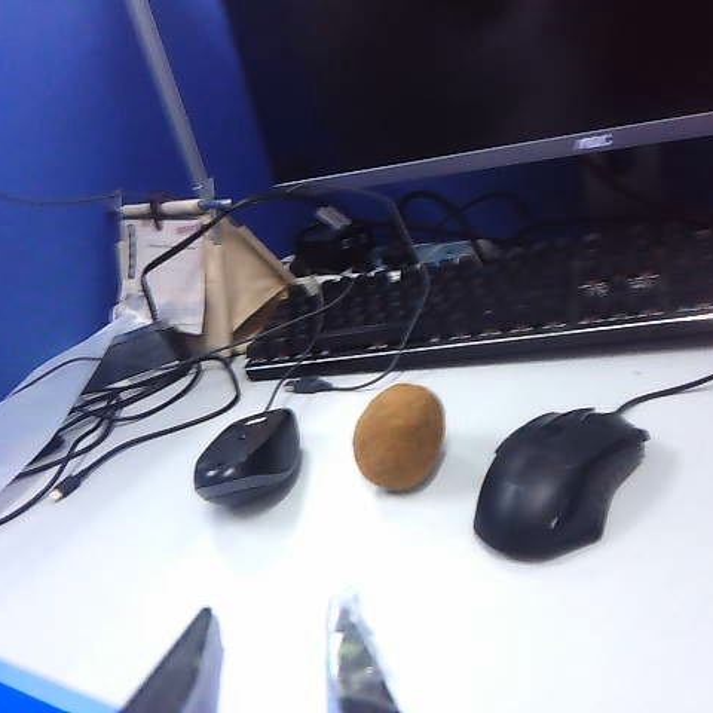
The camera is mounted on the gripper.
Prompt: How deep is the mouse at pixel <557, 471> relative to the fingertips, in the gripper's pointing direction?
Response: For the fingertips to be even with the mouse at pixel <557, 471>, the arm must advance 20.5 centimeters.

Prompt: I'm aiming for the mouse at pixel <557, 471>: left or right from here?
Response: Measured against the claw, the mouse at pixel <557, 471> lies right.

